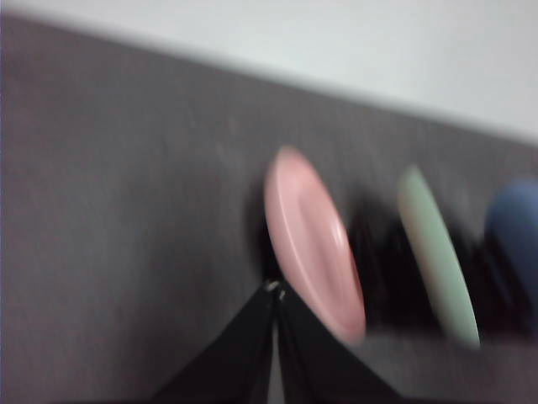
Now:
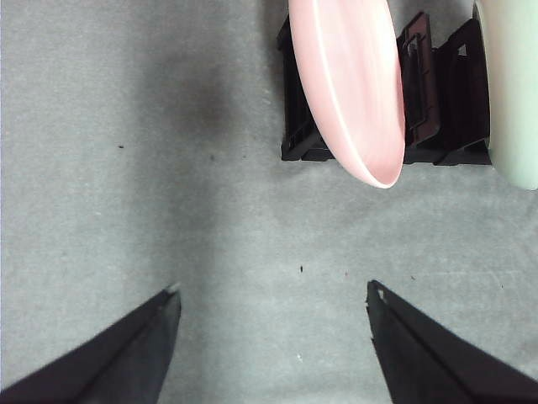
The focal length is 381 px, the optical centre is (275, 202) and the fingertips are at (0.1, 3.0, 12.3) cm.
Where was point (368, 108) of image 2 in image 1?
[330, 280]
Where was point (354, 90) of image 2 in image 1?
[317, 265]
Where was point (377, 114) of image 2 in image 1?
[338, 285]
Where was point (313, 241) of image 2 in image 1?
out of view
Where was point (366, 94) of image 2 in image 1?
[328, 270]
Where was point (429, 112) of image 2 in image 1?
[378, 285]
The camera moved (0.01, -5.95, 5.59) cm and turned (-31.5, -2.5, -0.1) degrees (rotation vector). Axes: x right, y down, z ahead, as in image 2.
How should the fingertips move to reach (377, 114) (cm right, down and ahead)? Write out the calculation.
Match in image 1: (338, 285)
Lens distortion: small
Without the rotation = (338, 285) rotated by (31.5, 2.5, 0.1) degrees = (358, 69)
Parallax in y = 69 - 114 = -45 px
Pixels from centre = 69 - 202 = -133 px
Depth = (focal length · move down - pixels from centre · move ahead) / parallax = (381 · (-5.95) - (-133) · 5.59) / (-45) = (-2266.95 - (-743.47)) / (-45) = -1523.48 / (-45) = 33.9 cm
Right of the camera = (x - centre x) · depth / focal length = (377 - 275) · 33.9 / 381 = 9.1 cm
Down from the camera = (y - centre y) · depth / focal length = (114 - 202) · 33.9 / 381 = -7.8 cm
From the fingertips = (right, down, depth) - fingertips = (9.1, -7.8, 33.9) - (0.1, 3.0, 12.3) = (9.0, -10.8, 21.6) cm
Between the fingers? no
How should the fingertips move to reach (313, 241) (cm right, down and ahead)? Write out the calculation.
Match in image 1: out of view, so can't triangulate
Depth ≈ 34.3 cm
Right of the camera = (x - centre x) · depth / focal length = (313 - 275) · 34.3 / 381 = 3.4 cm
Down from the camera = (y - centre y) · depth / focal length = (241 - 202) · 34.3 / 381 = 3.5 cm
From the fingertips = (right, down, depth) - fingertips = (3.4, 3.5, 34.3) - (0.1, 3.0, 12.3) = (3.3, 0.5, 22.0) cm
Between the fingers? no
